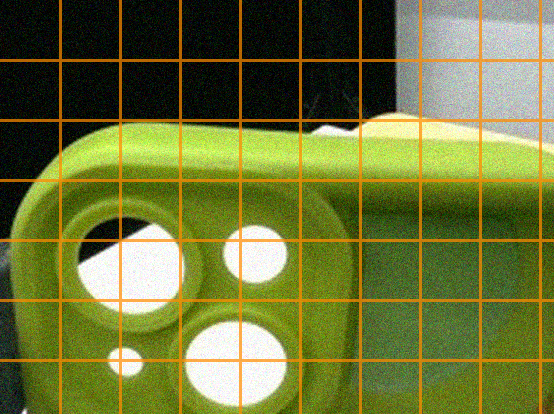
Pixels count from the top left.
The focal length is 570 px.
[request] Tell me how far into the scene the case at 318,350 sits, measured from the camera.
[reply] Approximately 7.2 centimetres.
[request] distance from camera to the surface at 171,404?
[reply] Approximately 7.6 centimetres.
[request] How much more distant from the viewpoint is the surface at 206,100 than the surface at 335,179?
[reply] Approximately 131.1 centimetres.
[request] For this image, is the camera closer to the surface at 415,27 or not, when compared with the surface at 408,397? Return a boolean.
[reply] False
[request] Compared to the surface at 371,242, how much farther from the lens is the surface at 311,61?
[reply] Approximately 149.3 centimetres.
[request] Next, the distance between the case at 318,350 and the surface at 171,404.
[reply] Approximately 2.2 centimetres.
